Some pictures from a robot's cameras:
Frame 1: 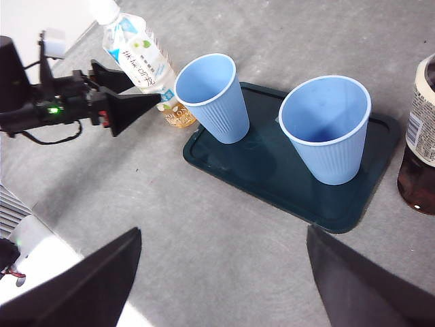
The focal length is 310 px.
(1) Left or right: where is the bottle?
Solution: left
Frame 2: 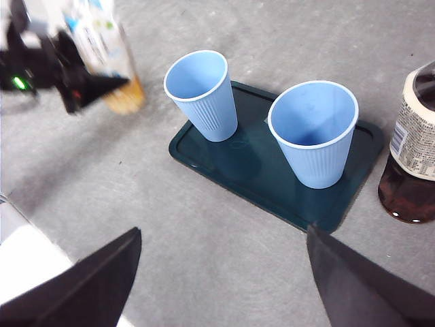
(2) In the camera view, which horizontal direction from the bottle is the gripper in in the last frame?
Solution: left
